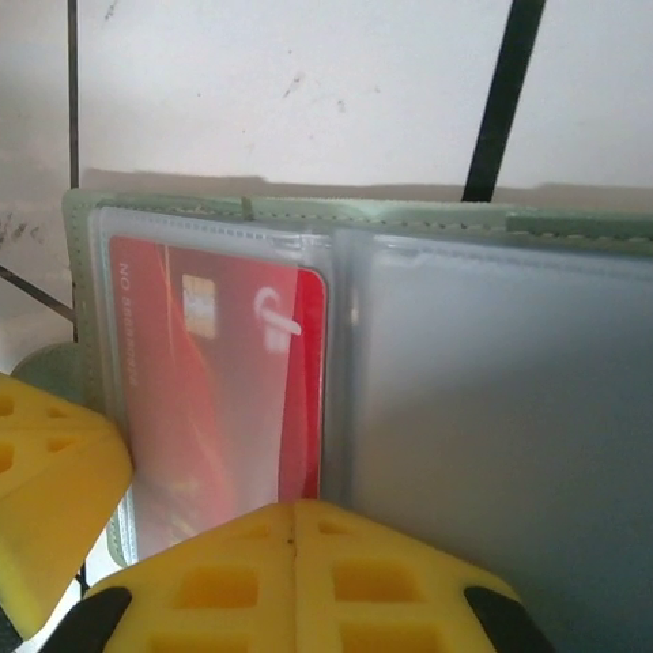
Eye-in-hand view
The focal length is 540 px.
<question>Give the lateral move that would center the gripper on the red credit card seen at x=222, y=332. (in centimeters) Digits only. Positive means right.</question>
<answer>-1.4</answer>
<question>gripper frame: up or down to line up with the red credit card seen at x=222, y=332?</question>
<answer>up</answer>
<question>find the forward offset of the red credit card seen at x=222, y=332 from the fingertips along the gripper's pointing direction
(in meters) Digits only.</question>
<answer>0.021</answer>
